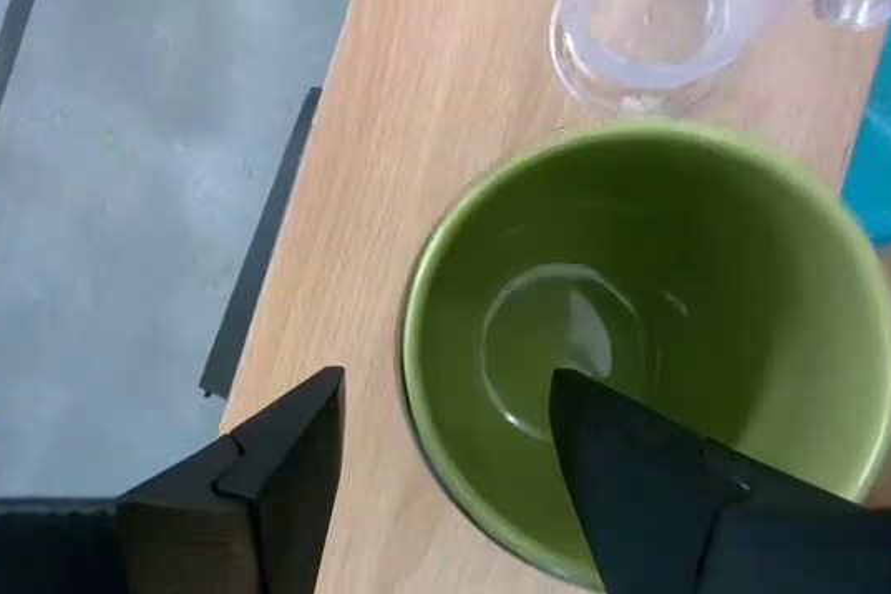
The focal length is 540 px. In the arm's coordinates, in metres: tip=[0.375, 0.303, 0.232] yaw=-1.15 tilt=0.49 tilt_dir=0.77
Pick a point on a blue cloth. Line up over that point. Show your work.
Blue cloth: at (886, 175)
Going straight down, the gripper lands at: (481, 379)
Offset right in the picture ≈ 0.216 m
Offset up in the picture ≈ 0.105 m
Picture right, in the arm's axes = (cos(yaw), sin(yaw)) = (cos(-1.15), sin(-1.15)) = (0.408, -0.913)
Picture up, in the arm's axes = (-sin(yaw), cos(yaw)) = (0.913, 0.408)
Move = offset right × picture right + offset up × picture up = 0.216 × (0.408, -0.913) + 0.105 × (0.913, 0.408) = (0.184, -0.154) m
Target = tip + move = (0.375, 0.303) + (0.184, -0.154) = (0.559, 0.149) m
Distance to move = √(0.184² + (-0.154)²) = 0.240 m
Lined up already (within 0.02 m)? 0.240 ≥ 0.02, so no
